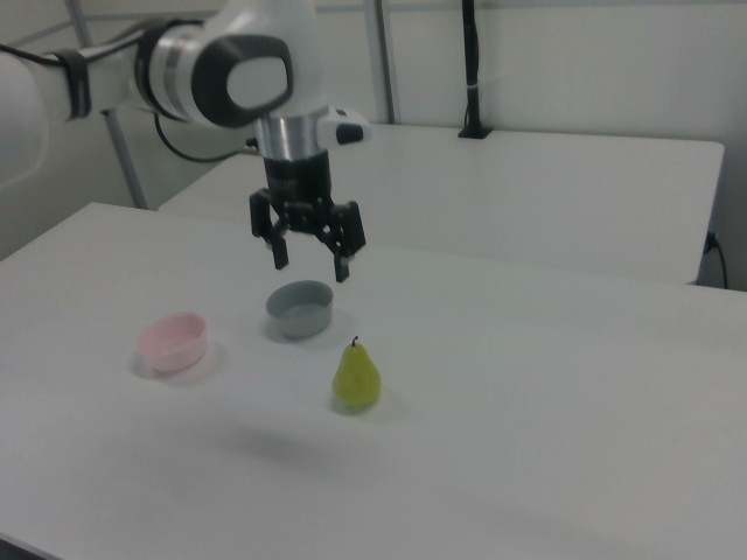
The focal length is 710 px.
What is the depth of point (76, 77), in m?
0.67
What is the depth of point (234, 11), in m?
0.68
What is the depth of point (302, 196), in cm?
80.4
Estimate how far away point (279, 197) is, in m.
0.81
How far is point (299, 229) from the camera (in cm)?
85.6
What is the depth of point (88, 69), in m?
0.68
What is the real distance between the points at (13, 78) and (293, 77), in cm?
27.8
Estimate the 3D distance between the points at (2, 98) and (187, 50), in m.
0.19
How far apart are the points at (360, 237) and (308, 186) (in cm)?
9.0
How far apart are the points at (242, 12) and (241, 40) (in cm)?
3.4
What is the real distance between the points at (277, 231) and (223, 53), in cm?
26.2
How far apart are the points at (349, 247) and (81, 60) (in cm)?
34.1
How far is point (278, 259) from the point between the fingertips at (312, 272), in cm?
4.6
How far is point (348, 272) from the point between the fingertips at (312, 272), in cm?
5.6
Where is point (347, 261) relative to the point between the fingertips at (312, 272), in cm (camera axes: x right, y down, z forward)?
4.6, -1.2, -3.7
